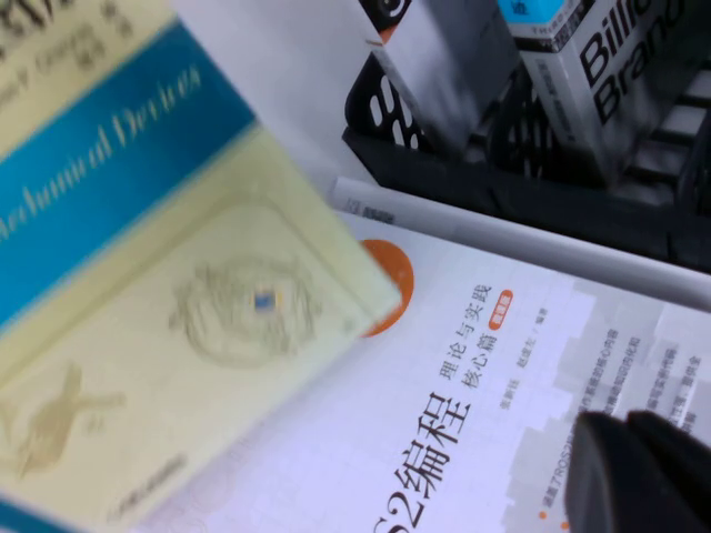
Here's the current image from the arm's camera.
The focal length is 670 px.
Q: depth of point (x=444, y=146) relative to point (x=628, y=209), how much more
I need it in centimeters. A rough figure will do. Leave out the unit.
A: 13
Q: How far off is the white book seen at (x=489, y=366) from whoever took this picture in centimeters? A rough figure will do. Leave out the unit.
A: 29
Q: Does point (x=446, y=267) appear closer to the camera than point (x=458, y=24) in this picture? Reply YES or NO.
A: YES.
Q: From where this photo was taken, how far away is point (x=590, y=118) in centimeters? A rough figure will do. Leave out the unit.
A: 32
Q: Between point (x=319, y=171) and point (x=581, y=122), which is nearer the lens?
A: point (x=581, y=122)
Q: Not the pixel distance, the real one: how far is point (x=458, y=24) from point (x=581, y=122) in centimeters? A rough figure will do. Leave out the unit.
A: 10
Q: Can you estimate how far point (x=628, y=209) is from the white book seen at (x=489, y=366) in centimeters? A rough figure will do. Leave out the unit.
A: 9
